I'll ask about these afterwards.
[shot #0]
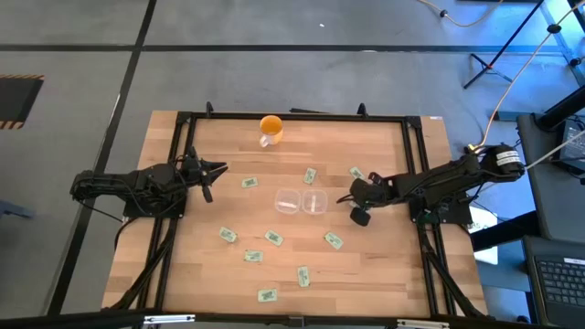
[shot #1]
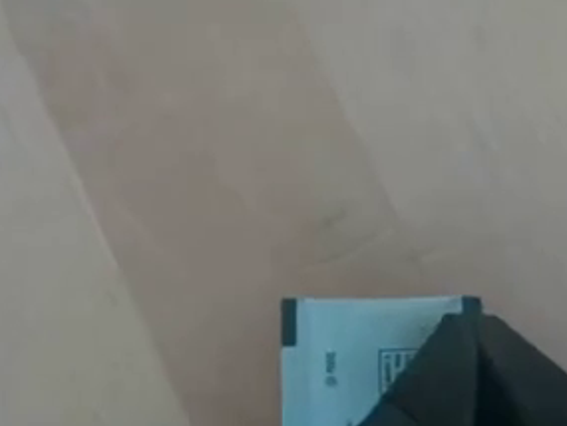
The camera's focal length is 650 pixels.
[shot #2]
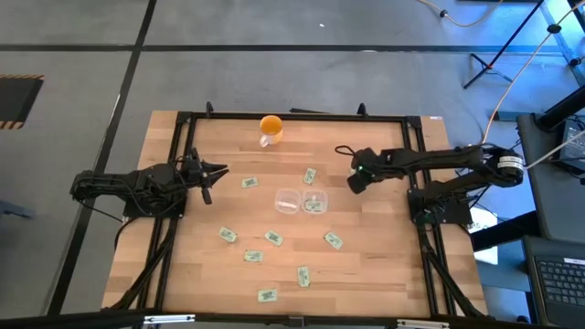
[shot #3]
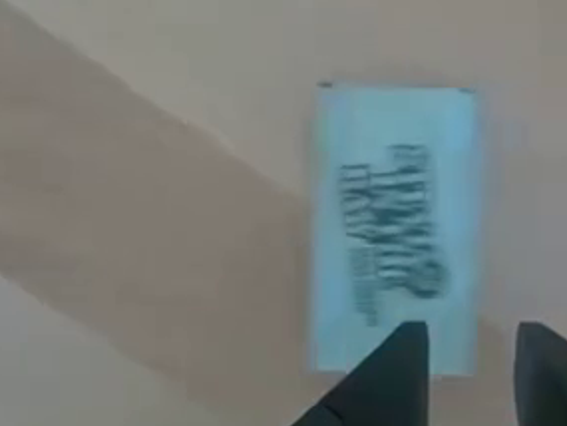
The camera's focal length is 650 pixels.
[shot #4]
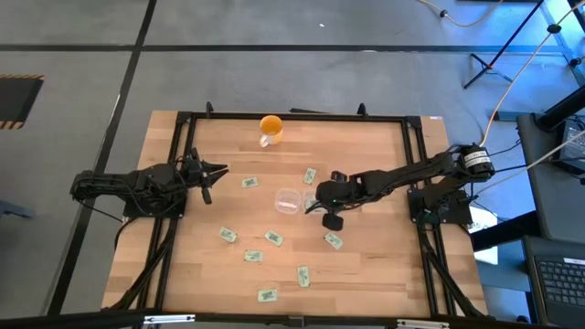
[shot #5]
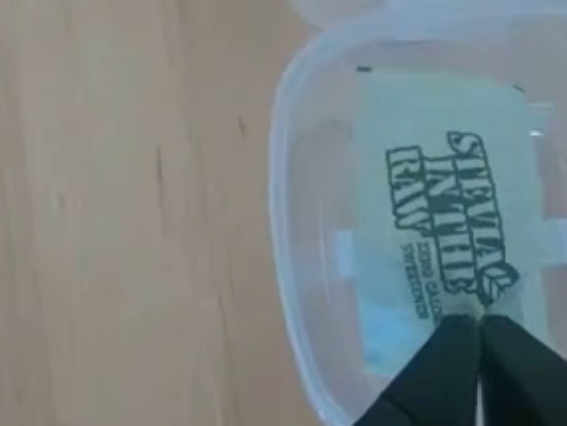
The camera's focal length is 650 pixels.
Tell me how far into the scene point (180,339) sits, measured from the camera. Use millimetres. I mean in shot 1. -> Around 107mm.
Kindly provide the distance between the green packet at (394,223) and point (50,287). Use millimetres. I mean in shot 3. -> I get 75mm.
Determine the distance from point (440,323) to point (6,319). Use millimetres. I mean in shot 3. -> I get 94mm.
